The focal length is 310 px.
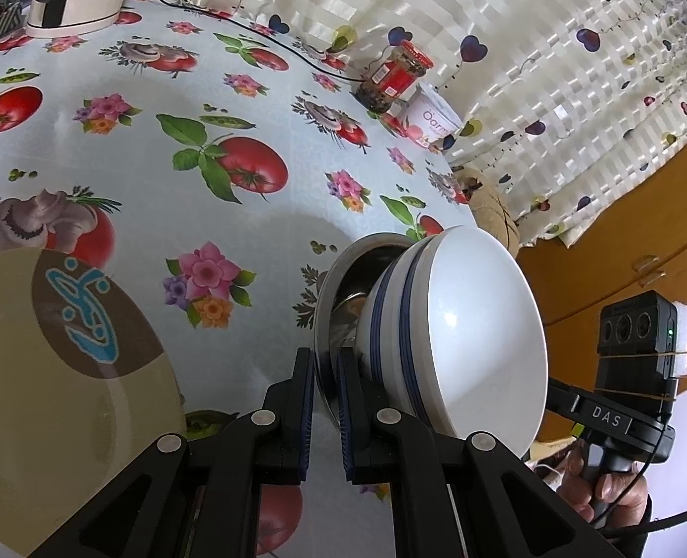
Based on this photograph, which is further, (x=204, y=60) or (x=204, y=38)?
(x=204, y=38)

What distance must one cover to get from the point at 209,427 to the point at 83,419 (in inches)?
2.72

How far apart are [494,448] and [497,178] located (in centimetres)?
97.1

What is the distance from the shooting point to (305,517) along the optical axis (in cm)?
14.2

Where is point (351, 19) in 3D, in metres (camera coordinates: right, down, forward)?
(0.025, -0.468, 0.404)

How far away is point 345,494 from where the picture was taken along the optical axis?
0.164 metres

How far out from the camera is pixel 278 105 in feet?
0.987

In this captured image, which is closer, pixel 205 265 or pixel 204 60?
pixel 205 265

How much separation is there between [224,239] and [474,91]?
57.9 cm

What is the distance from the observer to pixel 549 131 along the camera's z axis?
2.138 ft

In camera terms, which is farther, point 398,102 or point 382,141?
point 398,102

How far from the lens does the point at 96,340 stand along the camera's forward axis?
98 mm

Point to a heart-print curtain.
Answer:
(548,70)

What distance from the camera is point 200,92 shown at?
0.775 feet

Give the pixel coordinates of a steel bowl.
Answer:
[345, 284]

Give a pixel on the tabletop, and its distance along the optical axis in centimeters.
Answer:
[126,185], 15.9 centimeters

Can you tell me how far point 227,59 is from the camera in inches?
11.47

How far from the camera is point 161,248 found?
161 mm

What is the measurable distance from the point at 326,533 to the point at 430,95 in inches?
23.45

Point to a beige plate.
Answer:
(28, 393)

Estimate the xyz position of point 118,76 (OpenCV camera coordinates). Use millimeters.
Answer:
(-209, -195, 181)
